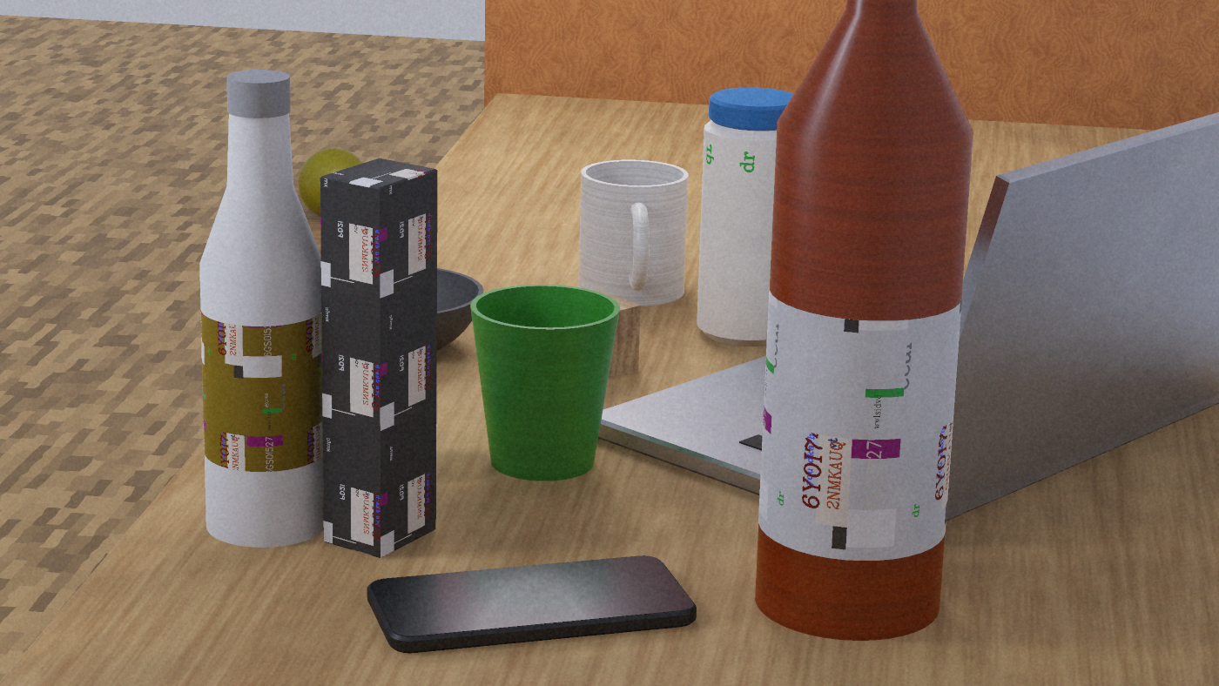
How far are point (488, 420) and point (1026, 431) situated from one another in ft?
0.930

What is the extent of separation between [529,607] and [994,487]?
29.0 centimetres

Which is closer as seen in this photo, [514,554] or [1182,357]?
[514,554]

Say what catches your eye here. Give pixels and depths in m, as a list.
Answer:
- jar [737, 214]: 1.573 m
- phone [528, 603]: 1.206 m

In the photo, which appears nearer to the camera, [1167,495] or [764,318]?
[1167,495]

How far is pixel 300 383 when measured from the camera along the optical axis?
1.264m

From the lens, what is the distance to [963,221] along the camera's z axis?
3.806ft

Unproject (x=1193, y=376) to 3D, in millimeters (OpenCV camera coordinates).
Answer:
(333, 19, 1476)

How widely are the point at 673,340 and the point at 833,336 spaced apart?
18.19 inches

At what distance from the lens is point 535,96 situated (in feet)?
7.382

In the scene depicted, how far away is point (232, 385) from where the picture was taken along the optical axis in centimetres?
125.8

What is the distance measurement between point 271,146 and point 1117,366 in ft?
1.559

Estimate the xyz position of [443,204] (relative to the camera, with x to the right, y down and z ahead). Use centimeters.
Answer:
(-12.2, -10.2, 190.4)

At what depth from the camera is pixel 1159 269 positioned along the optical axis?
1373 mm

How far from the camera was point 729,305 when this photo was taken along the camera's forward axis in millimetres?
1592

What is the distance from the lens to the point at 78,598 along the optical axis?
1.219 meters

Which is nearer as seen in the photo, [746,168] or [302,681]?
[302,681]

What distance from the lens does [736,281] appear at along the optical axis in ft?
5.203
